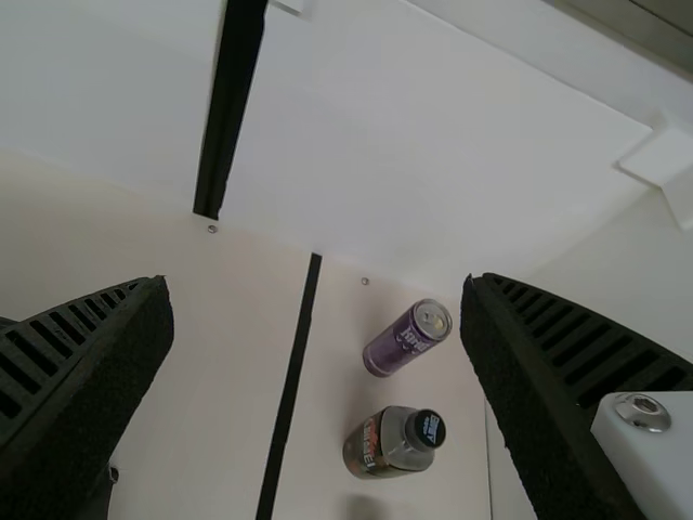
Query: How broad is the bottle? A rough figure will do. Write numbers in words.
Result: Seventy-two millimetres
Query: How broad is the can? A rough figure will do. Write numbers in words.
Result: Fifty-two millimetres
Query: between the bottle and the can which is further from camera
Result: The can
